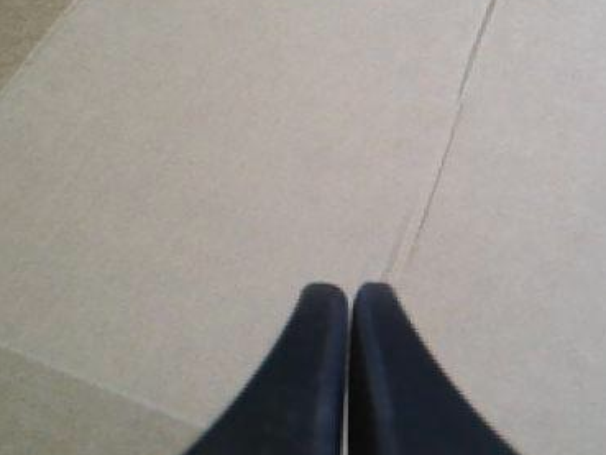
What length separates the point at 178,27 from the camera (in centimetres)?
37.8

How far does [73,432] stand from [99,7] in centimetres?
20.3

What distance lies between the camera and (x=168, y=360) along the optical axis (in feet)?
0.966

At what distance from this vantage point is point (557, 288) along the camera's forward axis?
0.302m

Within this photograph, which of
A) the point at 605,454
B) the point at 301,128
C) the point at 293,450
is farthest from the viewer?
the point at 301,128

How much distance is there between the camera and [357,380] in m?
0.099

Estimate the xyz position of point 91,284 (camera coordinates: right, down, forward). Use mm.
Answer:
(-78, 21, 311)

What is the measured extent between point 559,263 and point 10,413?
0.658 feet

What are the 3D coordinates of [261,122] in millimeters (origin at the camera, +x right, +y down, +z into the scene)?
(-18, -45, 347)

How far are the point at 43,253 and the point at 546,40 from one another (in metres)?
0.236

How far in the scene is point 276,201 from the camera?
32.6 centimetres

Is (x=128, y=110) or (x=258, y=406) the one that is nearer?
(x=258, y=406)

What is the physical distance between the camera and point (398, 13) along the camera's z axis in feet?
1.242

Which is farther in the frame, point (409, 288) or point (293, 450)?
point (409, 288)

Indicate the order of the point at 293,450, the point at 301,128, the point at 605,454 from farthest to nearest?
1. the point at 301,128
2. the point at 605,454
3. the point at 293,450

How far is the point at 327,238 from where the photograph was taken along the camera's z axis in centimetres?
31.6

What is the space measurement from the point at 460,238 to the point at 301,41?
123 millimetres

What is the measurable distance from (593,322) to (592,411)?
0.105 ft

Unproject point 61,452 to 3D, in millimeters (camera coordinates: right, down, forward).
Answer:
(-78, 72, 280)

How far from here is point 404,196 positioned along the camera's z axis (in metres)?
0.325

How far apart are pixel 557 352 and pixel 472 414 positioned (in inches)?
8.52

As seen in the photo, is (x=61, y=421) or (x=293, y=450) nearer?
(x=293, y=450)

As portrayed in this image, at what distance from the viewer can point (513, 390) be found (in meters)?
0.284
